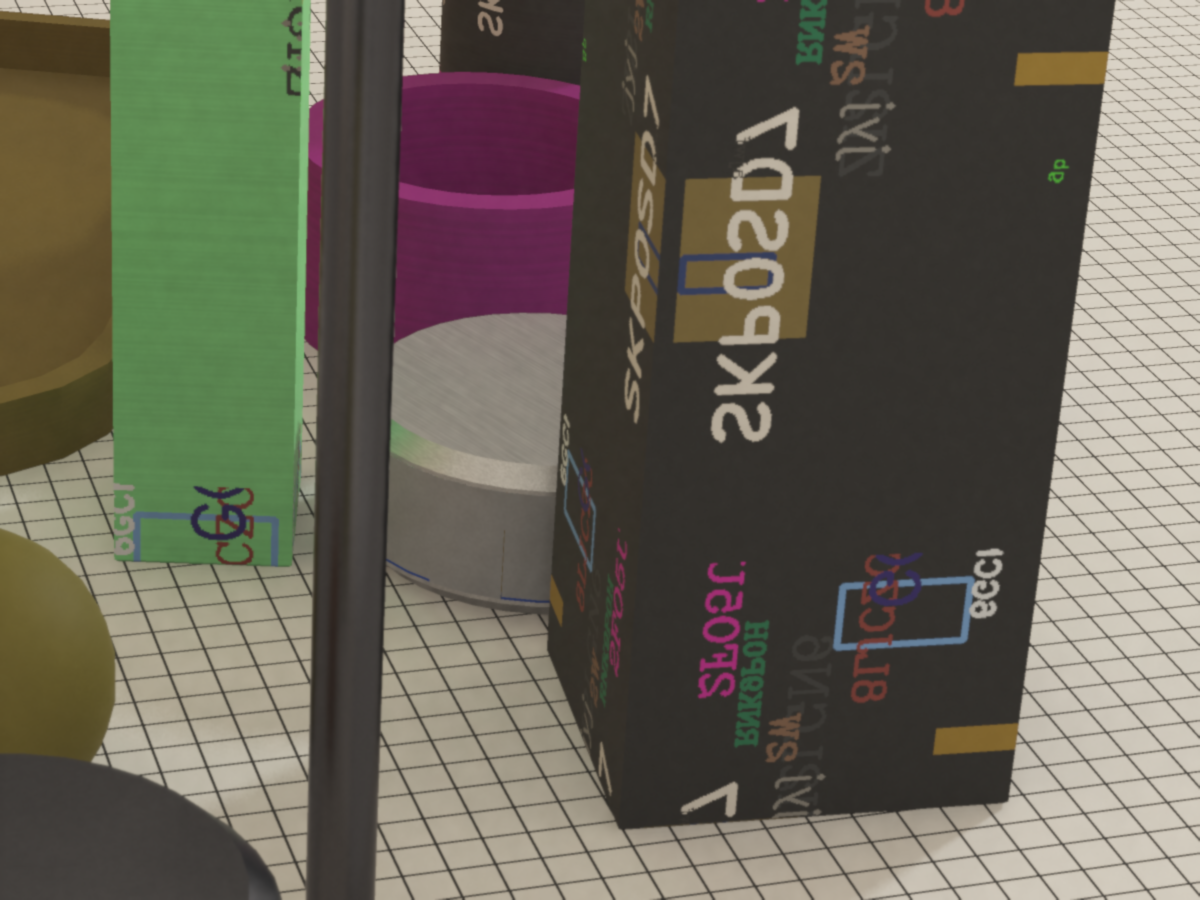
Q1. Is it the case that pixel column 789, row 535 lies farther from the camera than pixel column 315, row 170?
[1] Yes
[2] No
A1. [2] No

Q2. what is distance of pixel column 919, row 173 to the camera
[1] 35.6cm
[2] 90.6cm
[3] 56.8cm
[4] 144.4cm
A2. [3] 56.8cm

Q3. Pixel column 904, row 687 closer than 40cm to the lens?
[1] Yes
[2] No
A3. [2] No

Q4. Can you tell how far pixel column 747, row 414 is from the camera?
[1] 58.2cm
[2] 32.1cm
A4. [1] 58.2cm

